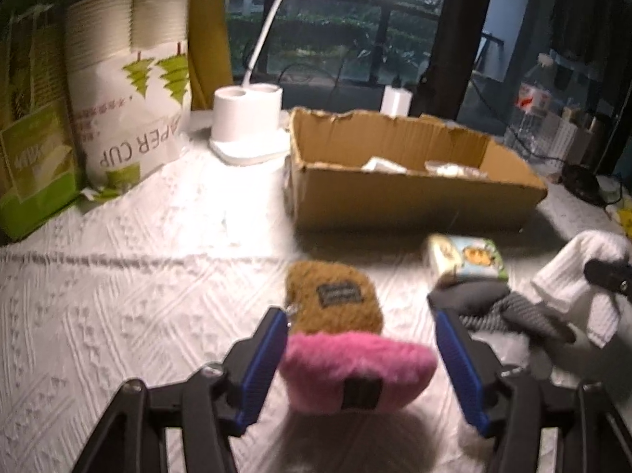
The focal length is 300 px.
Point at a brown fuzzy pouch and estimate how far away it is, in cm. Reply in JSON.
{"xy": [330, 297], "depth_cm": 16.1}
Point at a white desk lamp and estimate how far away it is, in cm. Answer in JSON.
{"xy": [247, 134], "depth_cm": 32.9}
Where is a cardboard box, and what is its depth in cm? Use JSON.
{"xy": [332, 195], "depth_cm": 21.5}
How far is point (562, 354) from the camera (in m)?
0.18
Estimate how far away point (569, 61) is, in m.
1.14
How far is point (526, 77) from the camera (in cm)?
42.0
